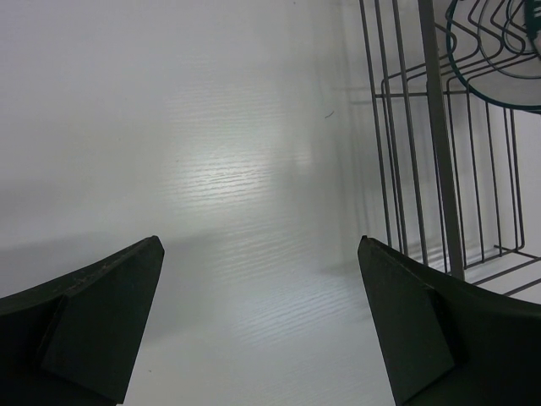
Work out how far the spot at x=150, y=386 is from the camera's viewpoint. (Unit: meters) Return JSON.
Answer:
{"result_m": 0.257}
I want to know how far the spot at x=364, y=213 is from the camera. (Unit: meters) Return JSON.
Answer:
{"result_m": 0.334}
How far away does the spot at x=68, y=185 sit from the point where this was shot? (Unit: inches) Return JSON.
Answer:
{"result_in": 9.2}
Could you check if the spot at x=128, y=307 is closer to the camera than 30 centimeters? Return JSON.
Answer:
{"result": true}
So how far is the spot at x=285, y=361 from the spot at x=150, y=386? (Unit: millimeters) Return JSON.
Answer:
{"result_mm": 117}
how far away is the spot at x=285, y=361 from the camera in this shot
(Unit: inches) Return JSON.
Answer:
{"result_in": 11.9}
